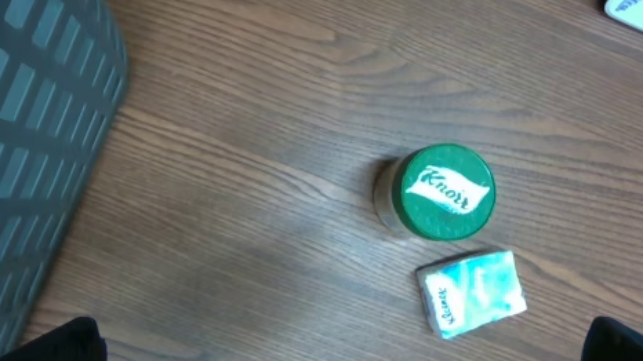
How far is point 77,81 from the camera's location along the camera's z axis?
252mm

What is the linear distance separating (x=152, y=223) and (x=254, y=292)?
9.9cm

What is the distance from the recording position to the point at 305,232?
36.9cm

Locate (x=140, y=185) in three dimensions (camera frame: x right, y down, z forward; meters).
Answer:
(-0.146, 0.004, 0.360)

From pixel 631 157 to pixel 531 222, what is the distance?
0.373ft

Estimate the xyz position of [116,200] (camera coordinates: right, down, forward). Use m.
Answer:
(-0.164, 0.016, 0.357)

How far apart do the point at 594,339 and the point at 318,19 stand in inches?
13.64

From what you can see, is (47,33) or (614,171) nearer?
(47,33)

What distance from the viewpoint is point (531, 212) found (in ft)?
1.276

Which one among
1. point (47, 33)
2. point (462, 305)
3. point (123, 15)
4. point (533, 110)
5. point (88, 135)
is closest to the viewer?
point (47, 33)

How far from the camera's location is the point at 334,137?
37.8cm

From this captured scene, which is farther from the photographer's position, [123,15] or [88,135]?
[123,15]

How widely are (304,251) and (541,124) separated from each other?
0.237m

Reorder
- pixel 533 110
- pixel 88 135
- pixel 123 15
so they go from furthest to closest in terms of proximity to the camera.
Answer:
pixel 533 110, pixel 123 15, pixel 88 135

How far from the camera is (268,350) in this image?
35.8 centimetres

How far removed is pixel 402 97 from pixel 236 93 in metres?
0.140

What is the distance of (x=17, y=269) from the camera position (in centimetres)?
26.8

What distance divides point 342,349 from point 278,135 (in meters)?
0.183

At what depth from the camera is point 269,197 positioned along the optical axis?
0.368 meters

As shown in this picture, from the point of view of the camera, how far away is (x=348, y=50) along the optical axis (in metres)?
0.386

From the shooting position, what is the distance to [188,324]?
354 mm

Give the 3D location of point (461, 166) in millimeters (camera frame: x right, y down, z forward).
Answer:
(92, -10, 296)

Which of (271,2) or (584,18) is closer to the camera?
(271,2)
